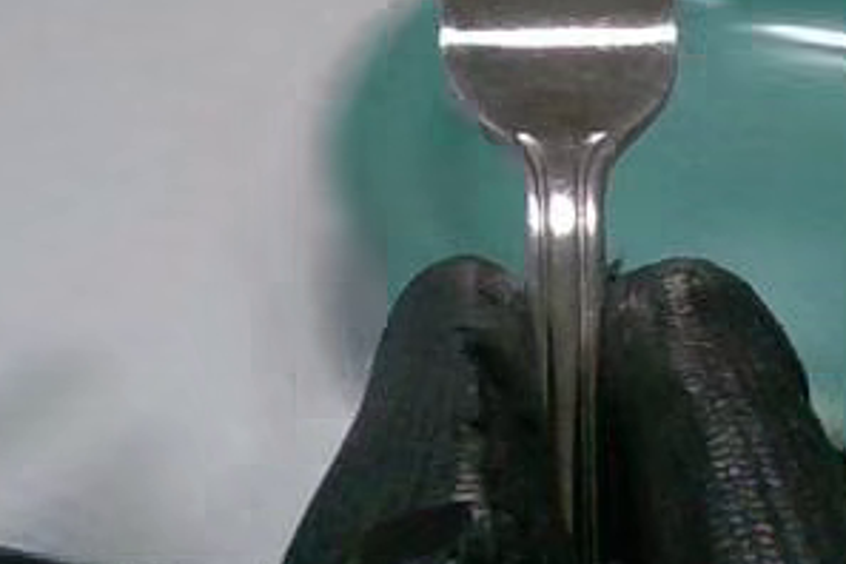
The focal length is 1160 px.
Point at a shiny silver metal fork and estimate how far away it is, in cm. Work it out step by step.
Location: (556, 9)
Edges: (454, 84), (670, 84)
Span in the image = 670 − 454 = 216 px
Real span ≈ 2.1 cm
Depth = focal length × real span / span in the image = 1160 × 2.1 / 216 = 11.3 cm
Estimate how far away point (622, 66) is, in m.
0.11
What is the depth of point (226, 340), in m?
0.27
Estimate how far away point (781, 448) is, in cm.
6.7
